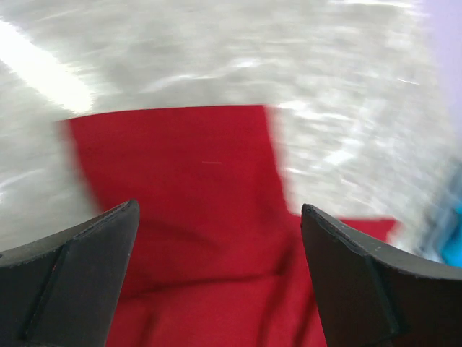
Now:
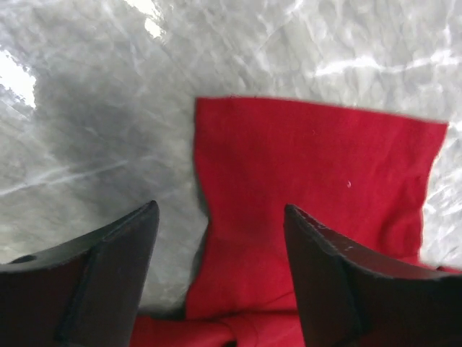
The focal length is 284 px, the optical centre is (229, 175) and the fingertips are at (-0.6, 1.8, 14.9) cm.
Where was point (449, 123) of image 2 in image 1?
[264, 104]
